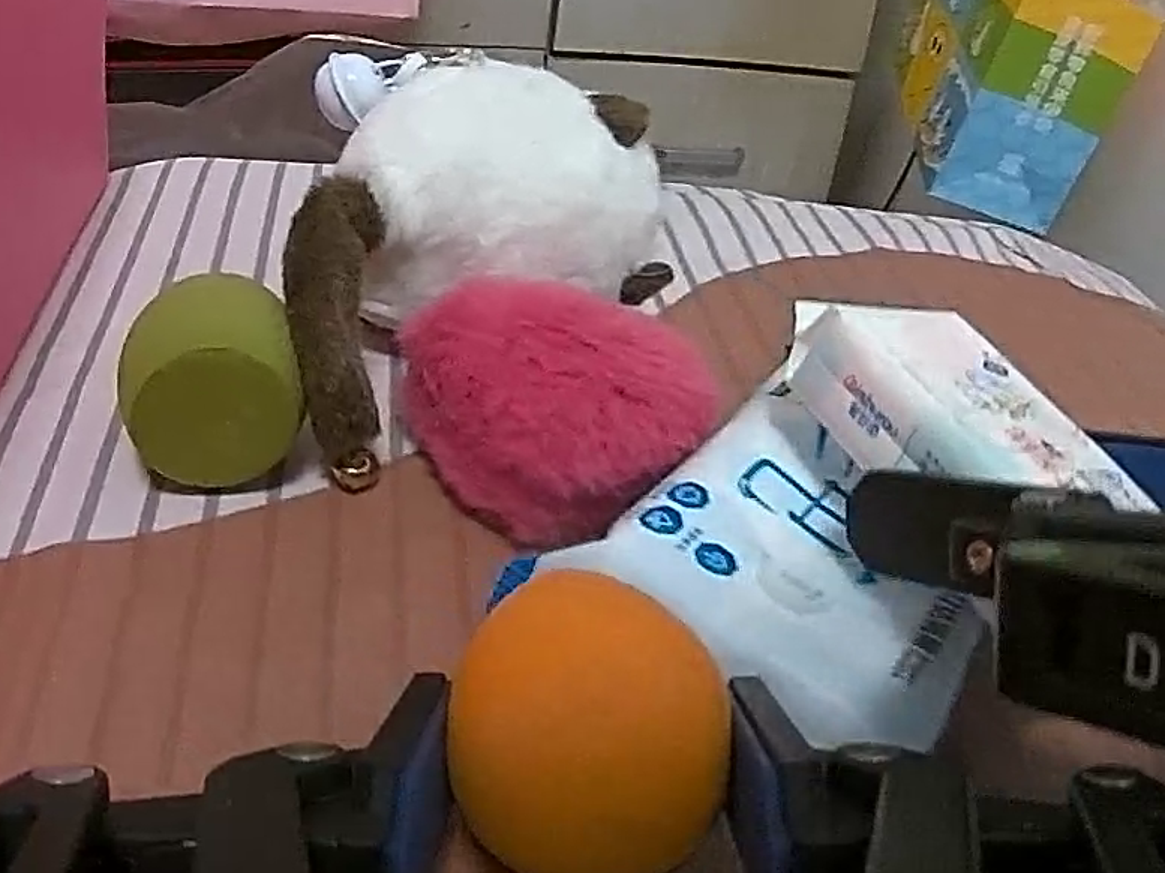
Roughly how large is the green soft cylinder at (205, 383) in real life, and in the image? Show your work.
Physical size ≈ 4.4 cm
Endpoints: (190, 276), (221, 494)
Size in pixels = sqrt((221 - 190)^2 + (494 - 276)^2) = 220 px
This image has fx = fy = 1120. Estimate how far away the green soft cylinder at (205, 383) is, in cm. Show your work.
Distance from the camera = focal length * physical size / size in pixels = 1120 * 4.4 / 220 = 22.4 cm
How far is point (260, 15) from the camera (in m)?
0.79
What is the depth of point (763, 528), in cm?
20.2
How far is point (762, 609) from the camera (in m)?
0.19
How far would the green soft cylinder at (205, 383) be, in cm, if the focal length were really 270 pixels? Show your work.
Distance from the camera = focal length * physical size / size in pixels = 270 * 4.4 / 220 = 5.4 cm
